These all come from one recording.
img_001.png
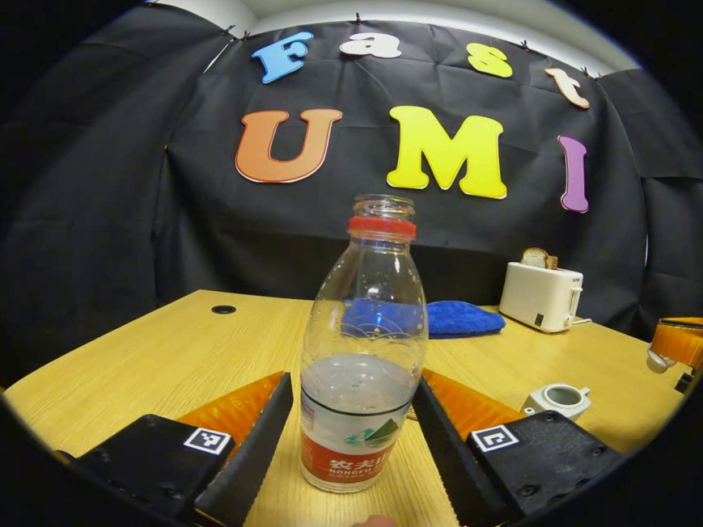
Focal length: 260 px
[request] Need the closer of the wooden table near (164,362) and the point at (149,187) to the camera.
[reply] That would be the wooden table near (164,362).
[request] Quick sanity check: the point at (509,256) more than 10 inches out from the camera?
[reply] yep
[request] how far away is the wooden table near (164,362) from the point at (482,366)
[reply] About 17.4 inches apart.
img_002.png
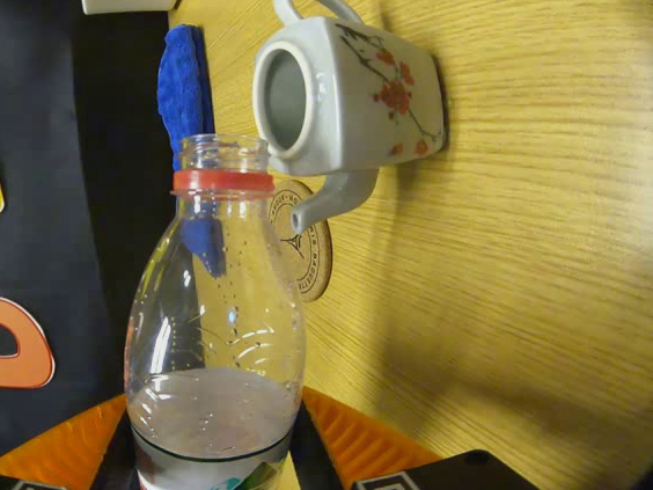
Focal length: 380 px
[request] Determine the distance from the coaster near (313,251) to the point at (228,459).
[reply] approx 7.5 inches
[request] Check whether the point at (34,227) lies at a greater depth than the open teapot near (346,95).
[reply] yep
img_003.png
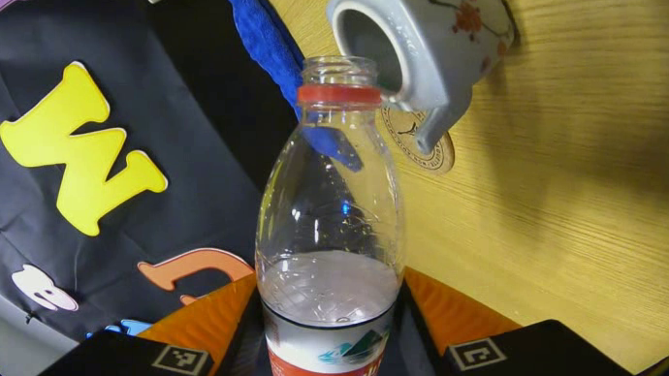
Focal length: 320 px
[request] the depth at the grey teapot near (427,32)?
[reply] Roughly 3.3 inches from the viewpoint.
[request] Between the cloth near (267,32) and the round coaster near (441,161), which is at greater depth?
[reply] The cloth sits farther back.
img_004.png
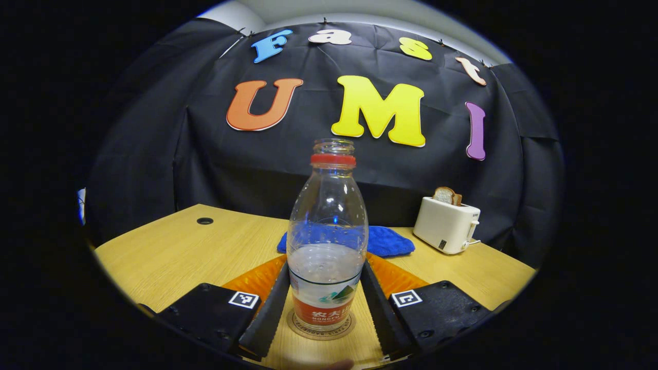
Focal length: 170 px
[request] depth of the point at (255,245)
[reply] About 12.9 inches.
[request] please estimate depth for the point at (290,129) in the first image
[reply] That's 24.9 inches.
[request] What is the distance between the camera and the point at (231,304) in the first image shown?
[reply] 21.8 inches or so.
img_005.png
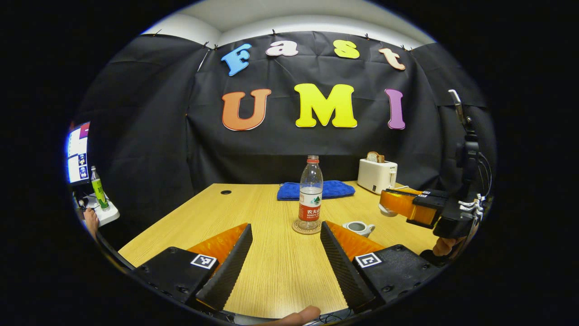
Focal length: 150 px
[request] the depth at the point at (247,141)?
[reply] It's roughly 29.9 inches from the lens.
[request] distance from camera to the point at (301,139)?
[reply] The depth is 29.8 inches.
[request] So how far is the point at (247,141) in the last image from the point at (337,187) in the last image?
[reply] Close to 21.1 inches.
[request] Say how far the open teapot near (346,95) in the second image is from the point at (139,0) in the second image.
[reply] roughly 18.8 inches
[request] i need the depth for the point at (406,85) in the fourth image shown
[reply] Estimated at 19.1 inches.
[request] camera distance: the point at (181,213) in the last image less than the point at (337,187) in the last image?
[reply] yep
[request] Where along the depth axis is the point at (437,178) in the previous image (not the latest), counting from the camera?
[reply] Roughly 21.0 inches from the viewpoint.
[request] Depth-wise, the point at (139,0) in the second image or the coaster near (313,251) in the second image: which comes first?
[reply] The coaster near (313,251) in the second image is nearer.
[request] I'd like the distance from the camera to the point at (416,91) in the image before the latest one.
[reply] It's 19.1 inches away.
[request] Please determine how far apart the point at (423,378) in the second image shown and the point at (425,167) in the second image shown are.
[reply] It comes to 4.8 inches.
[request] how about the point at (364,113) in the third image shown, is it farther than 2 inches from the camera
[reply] yep
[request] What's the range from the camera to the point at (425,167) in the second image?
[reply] Around 6.6 inches.
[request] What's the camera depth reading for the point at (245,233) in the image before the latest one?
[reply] It's roughly 15.0 inches from the lens.
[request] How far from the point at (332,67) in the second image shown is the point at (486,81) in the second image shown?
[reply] Roughly 2.7 inches.
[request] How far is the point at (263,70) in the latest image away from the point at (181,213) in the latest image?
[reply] I get 38.1 inches.
